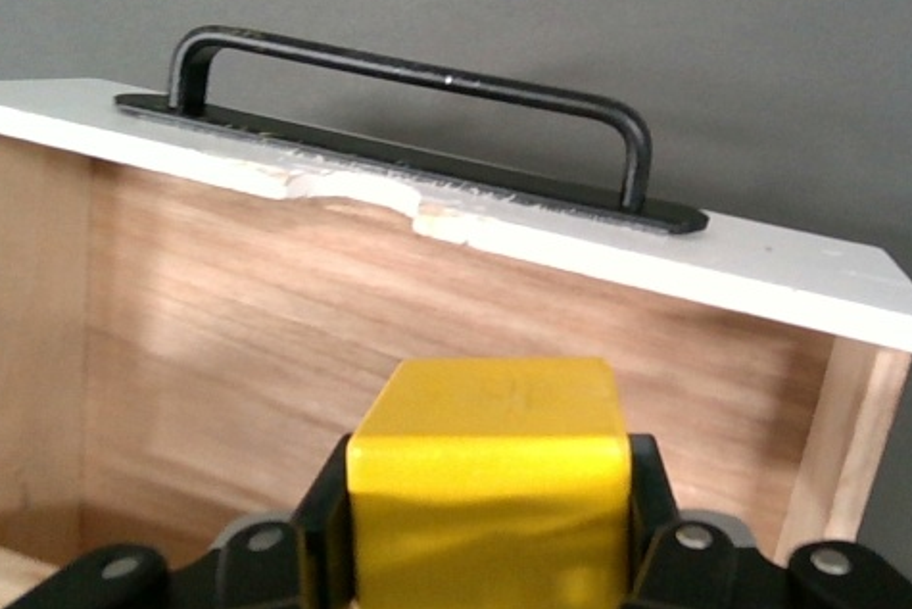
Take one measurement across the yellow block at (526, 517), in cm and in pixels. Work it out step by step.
Actual span ≈ 4.7 cm
Edge pixels: (354, 517), (626, 517)
Span in pixels = 626 − 354 = 272 px
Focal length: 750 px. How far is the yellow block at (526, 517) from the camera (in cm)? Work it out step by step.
Depth = focal length × actual span ÷ span in pixels = 750 × 4.7 ÷ 272 = 13.0 cm
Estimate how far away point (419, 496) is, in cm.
12.6
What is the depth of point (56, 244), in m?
0.293
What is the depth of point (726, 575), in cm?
10.6
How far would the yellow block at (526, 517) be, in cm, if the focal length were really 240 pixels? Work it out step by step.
Depth = focal length × actual span ÷ span in pixels = 240 × 4.7 ÷ 272 = 4.1 cm
